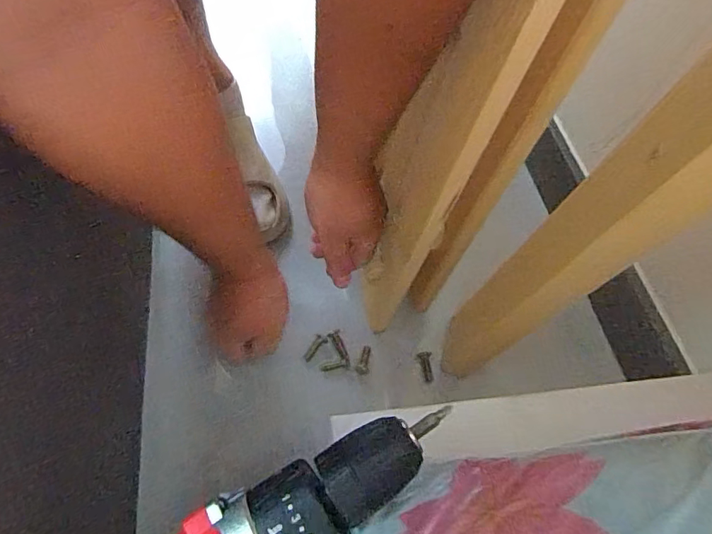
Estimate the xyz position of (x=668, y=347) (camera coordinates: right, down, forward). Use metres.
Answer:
(0.271, 0.069, 0.443)

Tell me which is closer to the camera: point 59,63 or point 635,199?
point 59,63

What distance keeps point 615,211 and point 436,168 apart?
0.345 ft

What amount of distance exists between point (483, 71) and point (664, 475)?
0.20 meters

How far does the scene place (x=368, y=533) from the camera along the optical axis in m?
0.24

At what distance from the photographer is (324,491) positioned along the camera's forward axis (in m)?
0.24

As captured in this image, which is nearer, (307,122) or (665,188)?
(665,188)

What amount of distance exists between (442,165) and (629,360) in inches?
12.30

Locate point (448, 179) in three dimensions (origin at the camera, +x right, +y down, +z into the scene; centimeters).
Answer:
(5.7, -5.5, 29.8)

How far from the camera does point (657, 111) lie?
0.795 feet

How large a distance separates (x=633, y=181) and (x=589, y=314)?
1.031 ft

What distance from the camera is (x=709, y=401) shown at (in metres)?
0.41

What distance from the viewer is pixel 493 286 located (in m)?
0.42

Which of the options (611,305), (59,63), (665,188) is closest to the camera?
(59,63)

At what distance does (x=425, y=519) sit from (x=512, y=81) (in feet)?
0.71

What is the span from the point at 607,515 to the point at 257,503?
0.15 metres

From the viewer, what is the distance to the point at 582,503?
20.4 cm

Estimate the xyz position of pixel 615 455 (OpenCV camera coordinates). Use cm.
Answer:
(11.1, 8.0, 21.9)

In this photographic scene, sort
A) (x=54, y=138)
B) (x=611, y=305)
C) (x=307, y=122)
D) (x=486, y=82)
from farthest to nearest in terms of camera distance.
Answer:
(x=307, y=122) > (x=611, y=305) > (x=486, y=82) > (x=54, y=138)

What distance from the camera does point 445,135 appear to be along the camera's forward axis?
0.29 meters

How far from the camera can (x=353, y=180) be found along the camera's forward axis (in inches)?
13.26

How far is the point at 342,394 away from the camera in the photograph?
46.6cm

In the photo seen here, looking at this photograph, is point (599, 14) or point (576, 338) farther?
point (576, 338)
